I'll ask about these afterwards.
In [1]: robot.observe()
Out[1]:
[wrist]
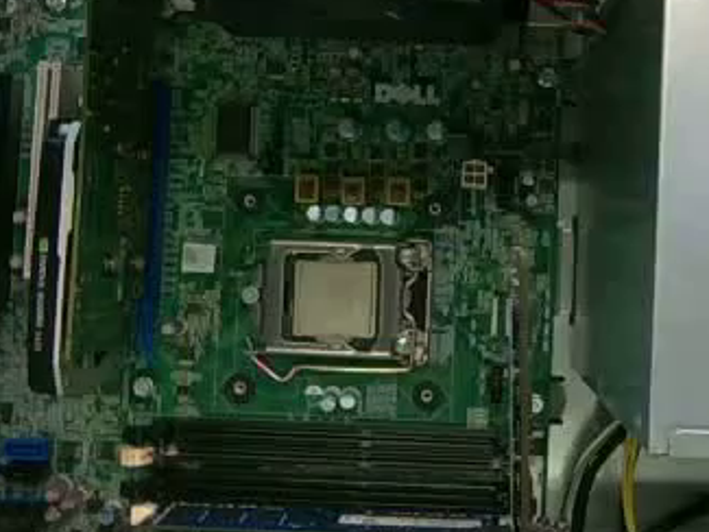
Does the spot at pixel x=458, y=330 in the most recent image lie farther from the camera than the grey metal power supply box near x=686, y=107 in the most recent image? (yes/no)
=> Yes
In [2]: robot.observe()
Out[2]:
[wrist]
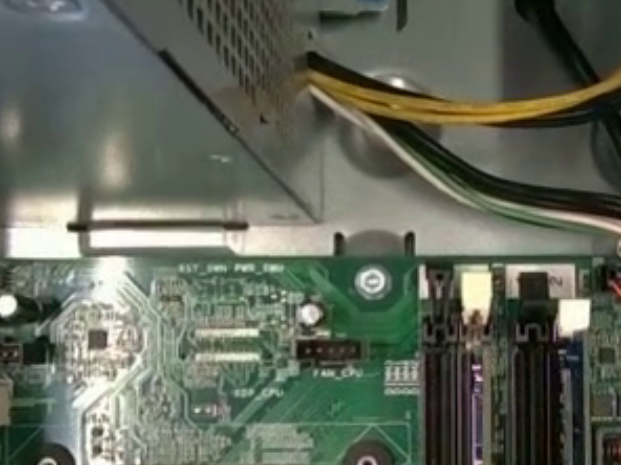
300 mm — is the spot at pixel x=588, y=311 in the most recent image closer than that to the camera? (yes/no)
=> Yes
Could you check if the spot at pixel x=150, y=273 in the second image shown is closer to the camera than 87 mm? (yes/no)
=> No
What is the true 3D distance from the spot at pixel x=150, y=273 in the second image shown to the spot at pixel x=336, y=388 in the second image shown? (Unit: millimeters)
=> That's roughly 52 mm.
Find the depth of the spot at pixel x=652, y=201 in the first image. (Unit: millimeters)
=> Approximately 206 mm.
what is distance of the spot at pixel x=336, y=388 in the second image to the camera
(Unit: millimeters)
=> I'd estimate 194 mm.
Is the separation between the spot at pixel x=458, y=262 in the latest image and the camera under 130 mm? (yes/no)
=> No
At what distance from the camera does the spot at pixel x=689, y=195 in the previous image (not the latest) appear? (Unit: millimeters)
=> I'd say 201 mm.
